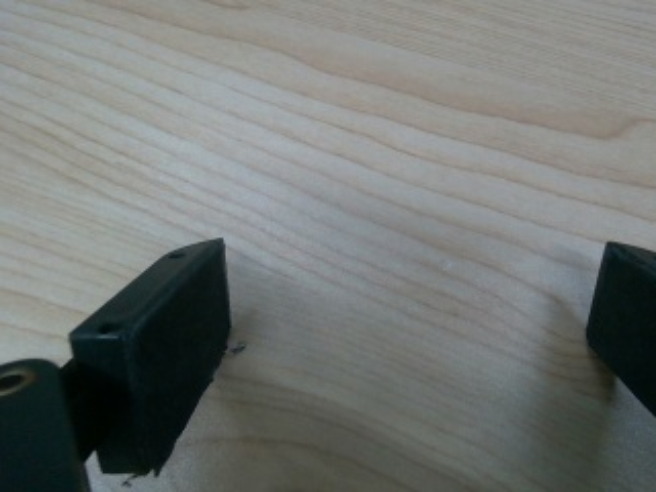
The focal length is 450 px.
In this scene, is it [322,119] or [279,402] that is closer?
[279,402]

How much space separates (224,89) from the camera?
0.14m

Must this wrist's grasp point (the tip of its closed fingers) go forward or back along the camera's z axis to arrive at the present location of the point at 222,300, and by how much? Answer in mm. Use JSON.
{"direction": "back", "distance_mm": 21}

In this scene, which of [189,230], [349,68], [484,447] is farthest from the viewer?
[349,68]

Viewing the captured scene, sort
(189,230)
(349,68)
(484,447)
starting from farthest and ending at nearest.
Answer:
(349,68) > (189,230) > (484,447)

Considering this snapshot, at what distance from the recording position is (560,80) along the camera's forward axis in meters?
0.13

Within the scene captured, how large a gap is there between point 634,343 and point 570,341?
0.082 feet

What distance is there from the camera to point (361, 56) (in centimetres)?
14.2

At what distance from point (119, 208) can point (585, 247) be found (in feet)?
0.40

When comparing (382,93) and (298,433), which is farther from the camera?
(382,93)

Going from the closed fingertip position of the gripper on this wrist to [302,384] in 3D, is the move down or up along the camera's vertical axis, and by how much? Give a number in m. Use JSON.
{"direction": "down", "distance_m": 0.024}

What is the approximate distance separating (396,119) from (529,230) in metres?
0.05

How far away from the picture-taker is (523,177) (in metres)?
0.12

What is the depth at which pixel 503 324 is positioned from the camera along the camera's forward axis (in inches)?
3.95

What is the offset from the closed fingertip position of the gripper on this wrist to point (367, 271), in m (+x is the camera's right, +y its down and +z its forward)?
(-0.008, 0.000, -0.002)

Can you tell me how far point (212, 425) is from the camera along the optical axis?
97 millimetres

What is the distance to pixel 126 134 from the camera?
0.14 metres

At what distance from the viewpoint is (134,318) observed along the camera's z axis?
63 mm

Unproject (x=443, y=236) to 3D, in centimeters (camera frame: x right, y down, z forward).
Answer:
(3.0, -0.2, 11.2)

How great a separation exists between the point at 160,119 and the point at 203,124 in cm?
1.3

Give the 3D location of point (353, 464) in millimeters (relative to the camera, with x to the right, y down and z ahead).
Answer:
(5, 45, 91)

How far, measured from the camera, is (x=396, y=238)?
0.369 feet

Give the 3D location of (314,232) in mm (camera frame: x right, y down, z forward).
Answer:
(-3, -3, 116)

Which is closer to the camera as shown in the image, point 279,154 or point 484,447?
point 484,447

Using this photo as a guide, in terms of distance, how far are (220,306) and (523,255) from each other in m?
0.07

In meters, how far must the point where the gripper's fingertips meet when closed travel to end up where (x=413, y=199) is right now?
0.02

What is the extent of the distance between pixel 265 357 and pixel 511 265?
6.3 cm
